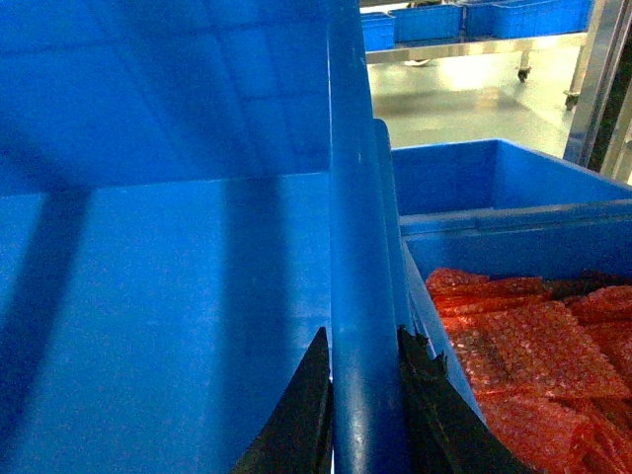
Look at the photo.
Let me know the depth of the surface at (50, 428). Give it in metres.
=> 0.241 m
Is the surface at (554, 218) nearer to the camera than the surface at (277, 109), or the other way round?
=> The surface at (277, 109)
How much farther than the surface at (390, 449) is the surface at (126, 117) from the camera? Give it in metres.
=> 0.179 m
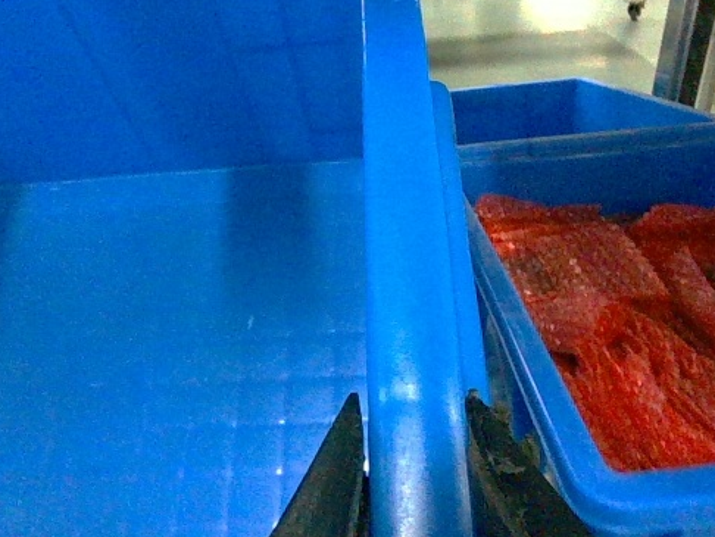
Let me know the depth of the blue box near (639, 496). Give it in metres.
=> 0.235 m
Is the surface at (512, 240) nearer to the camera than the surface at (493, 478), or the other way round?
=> The surface at (493, 478)
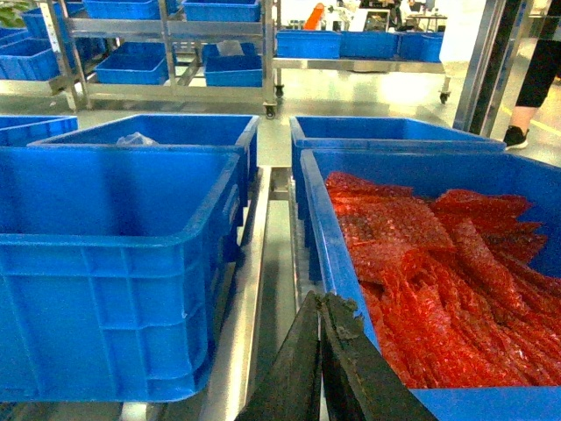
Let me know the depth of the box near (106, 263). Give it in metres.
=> 0.258 m
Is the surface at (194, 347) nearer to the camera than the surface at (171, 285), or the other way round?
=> The surface at (171, 285)
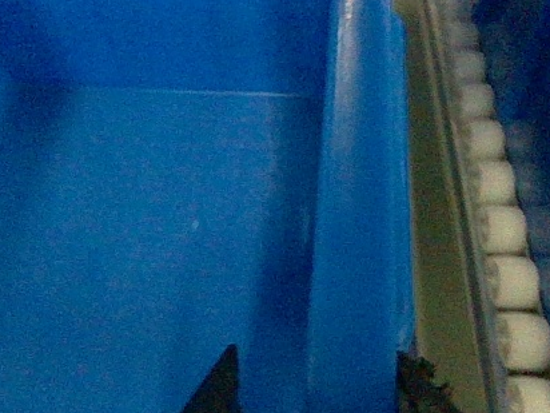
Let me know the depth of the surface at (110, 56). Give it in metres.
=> 0.306 m
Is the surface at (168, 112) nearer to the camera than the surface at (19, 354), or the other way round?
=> The surface at (19, 354)
